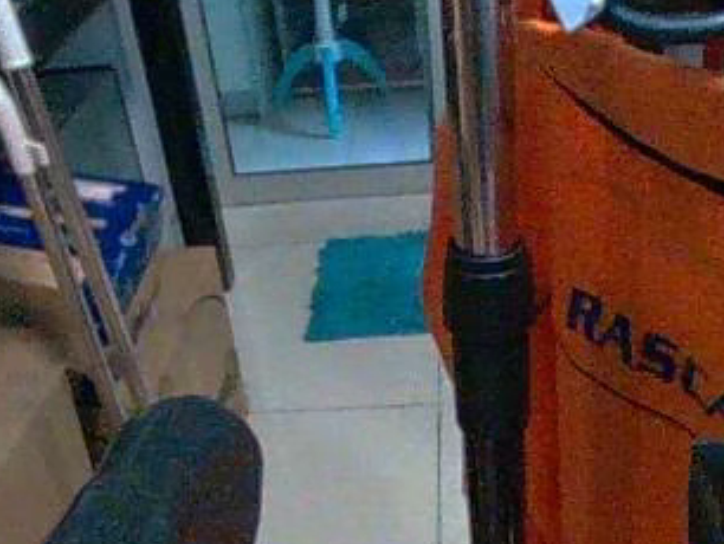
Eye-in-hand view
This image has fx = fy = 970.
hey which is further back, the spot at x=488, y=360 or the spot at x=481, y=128 the spot at x=488, y=360
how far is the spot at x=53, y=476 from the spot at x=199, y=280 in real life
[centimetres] 42.5 centimetres
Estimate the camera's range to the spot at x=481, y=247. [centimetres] 34.9 centimetres
